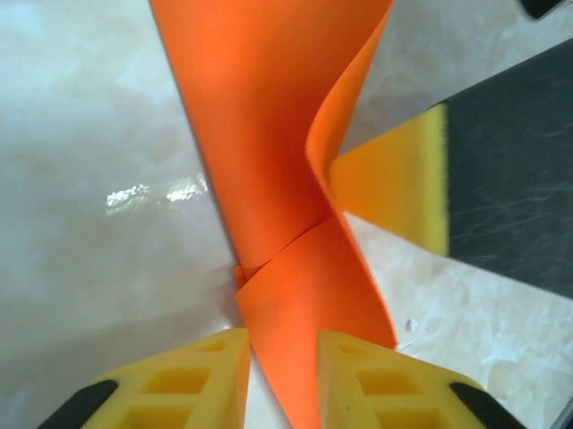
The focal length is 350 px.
Distance the end effector must still advance to come level with the orange sheet at <269, 71>?
(a) 4.2in
(b) 7.9in
(c) 1.2in
(d) 2.2in
(d)
does the gripper's pointing line pass within 1in of the orange sheet at <269, 71>
(a) Yes
(b) No
(b)
